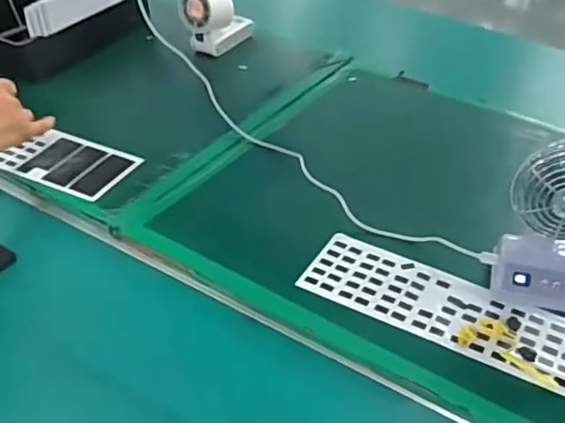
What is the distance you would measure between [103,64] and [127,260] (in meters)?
0.559

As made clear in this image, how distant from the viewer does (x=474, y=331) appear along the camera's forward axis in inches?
19.97

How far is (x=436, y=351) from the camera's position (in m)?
0.498

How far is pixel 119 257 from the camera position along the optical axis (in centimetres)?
62.7

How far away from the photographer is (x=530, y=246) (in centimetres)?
54.5

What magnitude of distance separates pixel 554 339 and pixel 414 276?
151 mm

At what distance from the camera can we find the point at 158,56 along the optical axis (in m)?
1.076

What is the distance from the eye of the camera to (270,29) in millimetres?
2674

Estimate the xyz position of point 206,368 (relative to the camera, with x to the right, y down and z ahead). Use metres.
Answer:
(-0.064, 0.140, 0.499)

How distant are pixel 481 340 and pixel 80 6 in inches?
29.47

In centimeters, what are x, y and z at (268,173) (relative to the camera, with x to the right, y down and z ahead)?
(-1.1, -4.1, 71.0)

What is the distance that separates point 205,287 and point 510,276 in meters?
0.307

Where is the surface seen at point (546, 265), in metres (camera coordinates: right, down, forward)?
(0.265, 0.054, 0.536)

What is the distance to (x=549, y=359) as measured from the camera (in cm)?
48.1

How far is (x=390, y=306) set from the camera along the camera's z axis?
544 mm

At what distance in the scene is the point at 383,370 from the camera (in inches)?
19.25
